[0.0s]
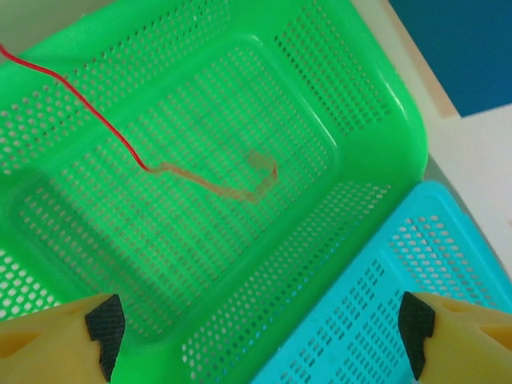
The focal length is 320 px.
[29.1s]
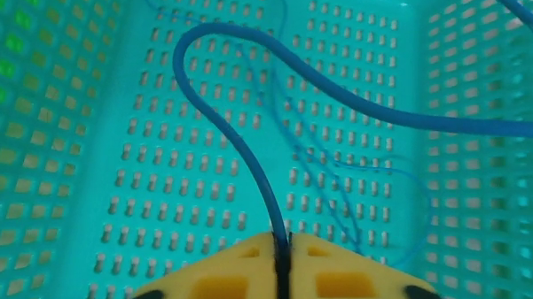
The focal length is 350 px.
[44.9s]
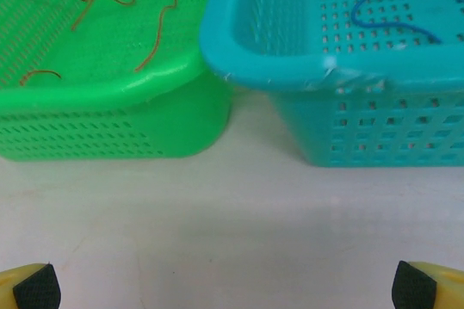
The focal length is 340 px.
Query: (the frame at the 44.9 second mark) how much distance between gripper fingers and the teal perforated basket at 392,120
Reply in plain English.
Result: Distance from the fingertips to the teal perforated basket at 392,120: 4 inches.
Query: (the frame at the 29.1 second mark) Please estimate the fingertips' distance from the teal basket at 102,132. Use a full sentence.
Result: The gap between the jaw tips and the teal basket at 102,132 is about 6 inches.
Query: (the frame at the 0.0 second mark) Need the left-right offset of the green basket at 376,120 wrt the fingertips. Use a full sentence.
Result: The lateral offset of the green basket at 376,120 from the gripper fingertips is 5 inches to the right.
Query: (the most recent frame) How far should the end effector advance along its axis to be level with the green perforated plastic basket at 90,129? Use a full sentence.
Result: Projected onto the approach axis, the distance from the fingertips to the green perforated plastic basket at 90,129 comes to 4 inches.
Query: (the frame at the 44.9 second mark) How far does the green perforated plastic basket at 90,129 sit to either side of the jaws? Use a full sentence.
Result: The TCP must translate sideways to align with the green perforated plastic basket at 90,129, by 3 inches to the left.
